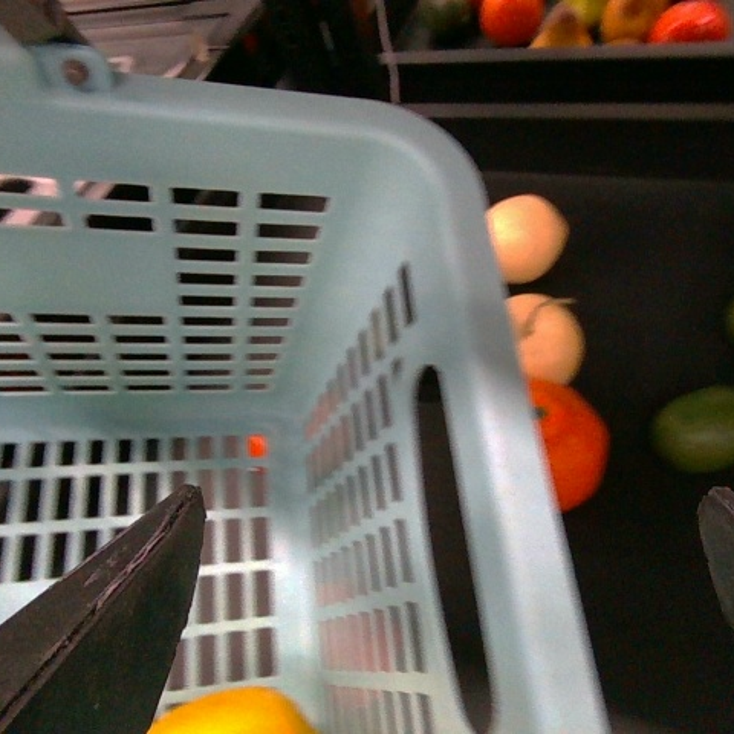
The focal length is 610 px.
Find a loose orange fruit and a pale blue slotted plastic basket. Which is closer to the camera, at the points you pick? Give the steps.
Loose orange fruit: pixel (566, 444), depth ≈ 39.5 cm
Pale blue slotted plastic basket: pixel (497, 398), depth ≈ 16.9 cm
Depths: 16.9 < 39.5
Answer: pale blue slotted plastic basket
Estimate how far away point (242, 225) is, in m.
0.219
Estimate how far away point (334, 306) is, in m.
0.263
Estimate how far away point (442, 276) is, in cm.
18.9
